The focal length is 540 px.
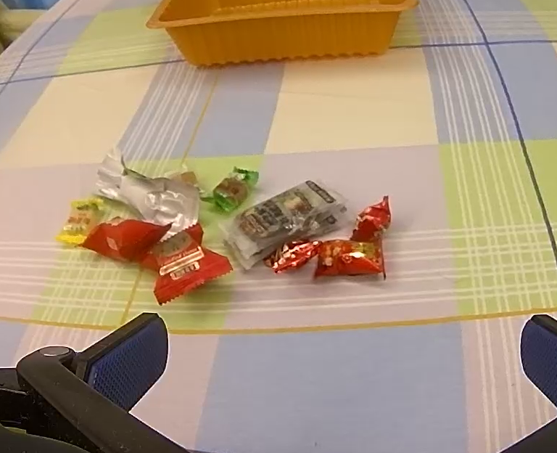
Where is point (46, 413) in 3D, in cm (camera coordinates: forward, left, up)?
(7.9, 3.8, -3.0)

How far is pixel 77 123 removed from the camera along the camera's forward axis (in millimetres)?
540

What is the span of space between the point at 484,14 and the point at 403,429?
51.4cm

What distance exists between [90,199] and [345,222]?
0.730 ft

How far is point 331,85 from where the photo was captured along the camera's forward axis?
0.518m

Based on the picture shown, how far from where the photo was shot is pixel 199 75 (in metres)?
0.565

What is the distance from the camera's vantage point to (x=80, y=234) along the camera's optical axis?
0.411 metres

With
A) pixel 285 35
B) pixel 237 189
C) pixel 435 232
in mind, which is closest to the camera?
pixel 435 232

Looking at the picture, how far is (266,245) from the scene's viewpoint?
14.15 inches

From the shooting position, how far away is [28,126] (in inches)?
21.68

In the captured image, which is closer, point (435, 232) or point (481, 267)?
point (481, 267)

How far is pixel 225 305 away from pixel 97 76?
38.3 cm

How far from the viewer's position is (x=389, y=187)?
40.8 cm

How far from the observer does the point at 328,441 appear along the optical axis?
278 mm

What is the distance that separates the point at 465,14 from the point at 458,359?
45.8 centimetres

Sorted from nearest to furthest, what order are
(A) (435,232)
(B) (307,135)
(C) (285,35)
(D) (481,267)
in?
1. (D) (481,267)
2. (A) (435,232)
3. (B) (307,135)
4. (C) (285,35)

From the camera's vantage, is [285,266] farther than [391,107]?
No

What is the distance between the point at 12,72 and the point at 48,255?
0.377 m

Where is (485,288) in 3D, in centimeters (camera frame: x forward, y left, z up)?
(32.9, -13.2, -4.1)

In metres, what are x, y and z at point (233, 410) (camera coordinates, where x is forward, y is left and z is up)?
(0.300, 0.027, -0.106)

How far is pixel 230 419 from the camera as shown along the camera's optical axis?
29.6 cm

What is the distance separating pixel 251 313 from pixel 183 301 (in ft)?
0.160
